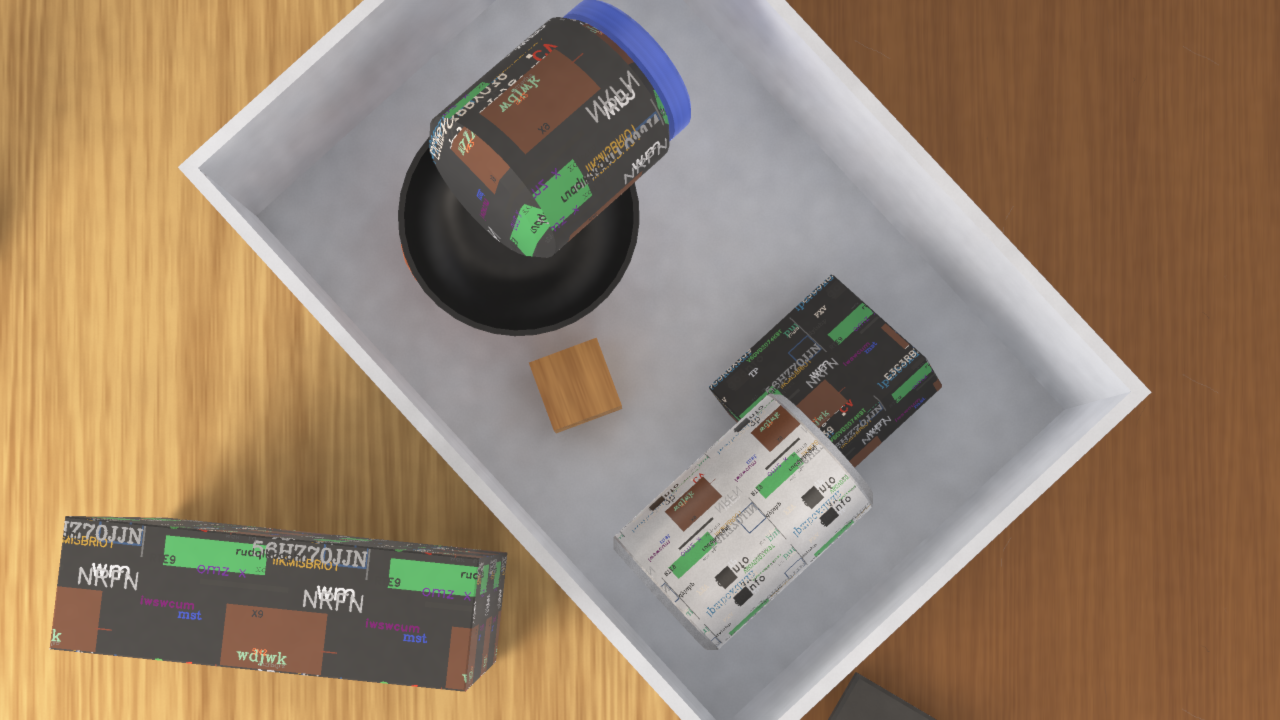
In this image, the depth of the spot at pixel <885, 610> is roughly 109.5 centimetres.
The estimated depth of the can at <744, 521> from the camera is 109.0 centimetres.
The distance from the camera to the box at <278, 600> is 100.8 centimetres.
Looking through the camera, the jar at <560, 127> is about 104.5 centimetres away.
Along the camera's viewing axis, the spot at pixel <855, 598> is 123.0 centimetres out.
